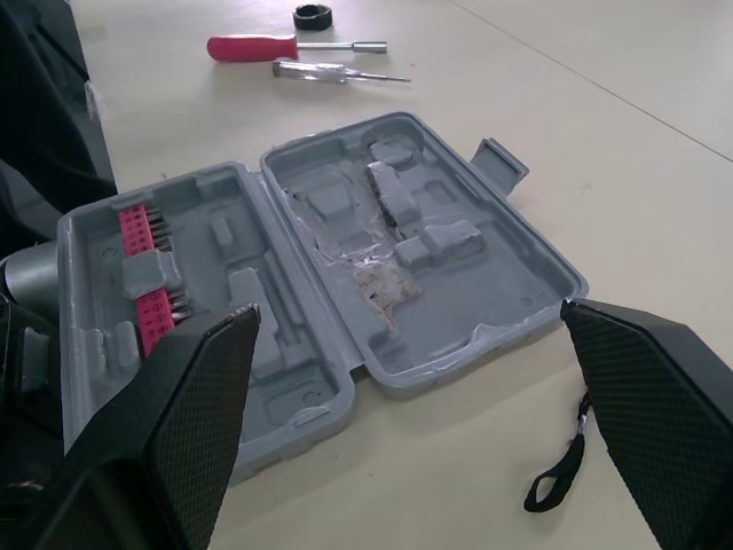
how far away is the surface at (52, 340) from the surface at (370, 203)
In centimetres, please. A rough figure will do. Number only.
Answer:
22
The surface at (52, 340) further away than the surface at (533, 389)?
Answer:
yes
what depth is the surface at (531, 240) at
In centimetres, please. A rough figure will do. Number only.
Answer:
25
